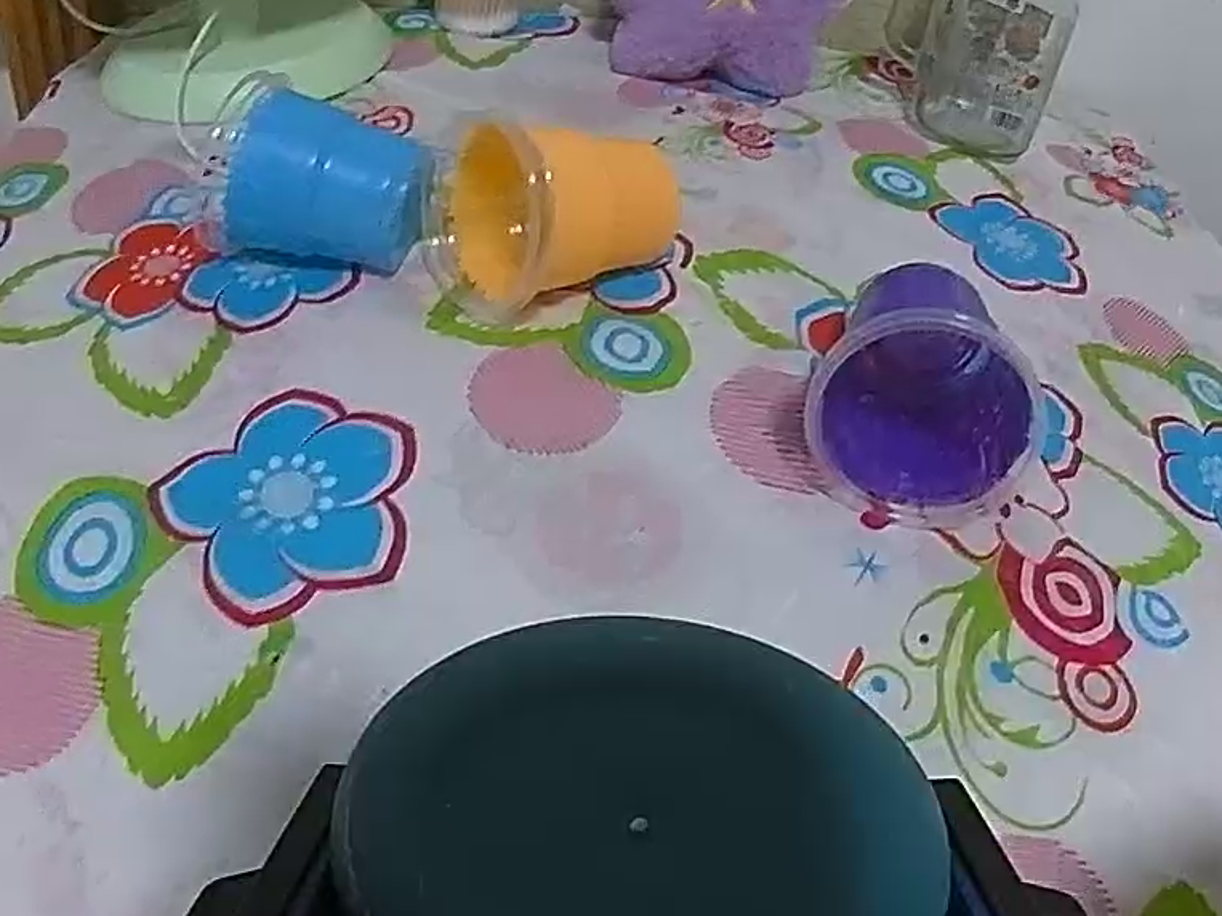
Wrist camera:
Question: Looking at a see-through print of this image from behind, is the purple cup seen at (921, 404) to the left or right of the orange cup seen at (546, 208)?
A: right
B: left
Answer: B

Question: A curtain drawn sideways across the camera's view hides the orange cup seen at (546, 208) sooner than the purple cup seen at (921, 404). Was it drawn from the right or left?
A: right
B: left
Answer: B

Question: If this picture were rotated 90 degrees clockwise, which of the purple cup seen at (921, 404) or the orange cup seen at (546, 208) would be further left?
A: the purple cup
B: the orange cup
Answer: A

